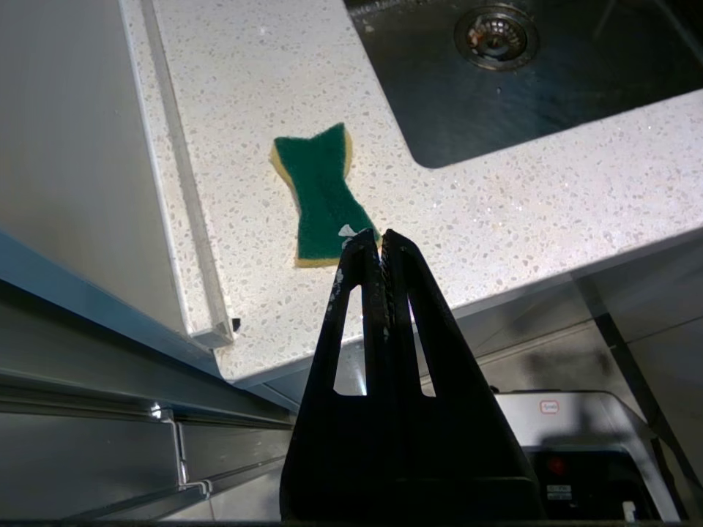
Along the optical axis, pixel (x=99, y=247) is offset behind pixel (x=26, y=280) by thirty-eight millimetres.
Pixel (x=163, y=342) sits two hundred forty-five millimetres from the camera.
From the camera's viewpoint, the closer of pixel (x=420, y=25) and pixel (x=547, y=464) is pixel (x=420, y=25).
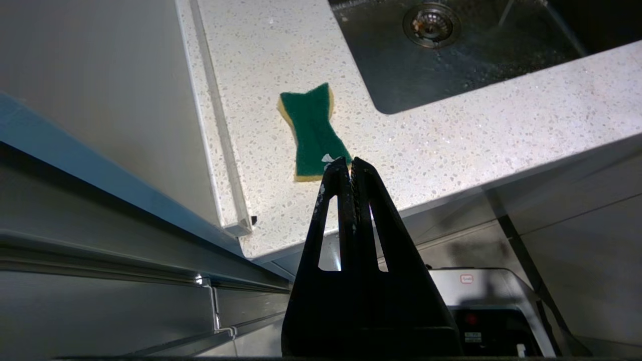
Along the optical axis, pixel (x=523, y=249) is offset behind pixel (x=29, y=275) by eight hundred sixty-four millimetres.
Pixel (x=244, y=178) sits three hundred twenty-four millimetres from the camera.
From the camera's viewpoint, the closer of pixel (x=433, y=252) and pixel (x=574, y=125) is pixel (x=574, y=125).
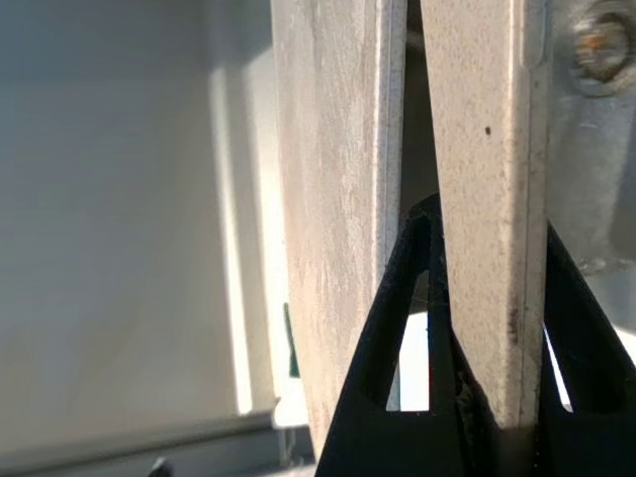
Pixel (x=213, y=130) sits eight hundred ninety-seven millimetres from the camera.
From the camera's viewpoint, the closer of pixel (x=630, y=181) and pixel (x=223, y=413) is pixel (x=630, y=181).
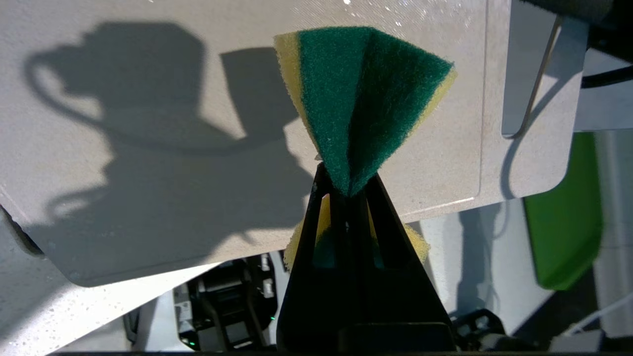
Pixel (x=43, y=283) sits three hundred thirty-six millimetres from the camera.
